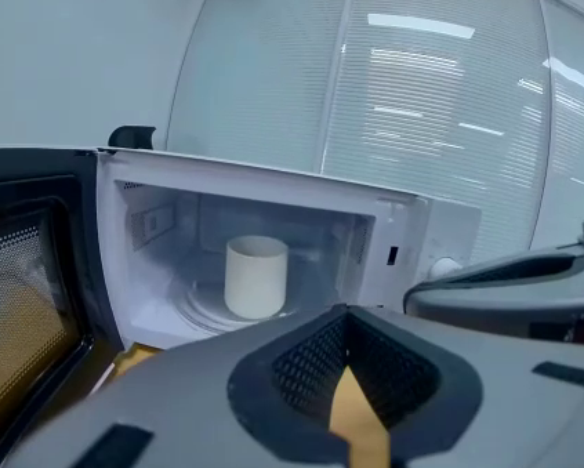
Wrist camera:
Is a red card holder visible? no
Work out how far the point at <260, 247> is from the camera's viewpoint. I need it in centimetres. Round it. ~33 centimetres
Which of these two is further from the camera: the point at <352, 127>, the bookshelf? I don't see a bookshelf.
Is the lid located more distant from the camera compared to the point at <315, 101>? I'd need a view that shows the lid, and this one doesn't.
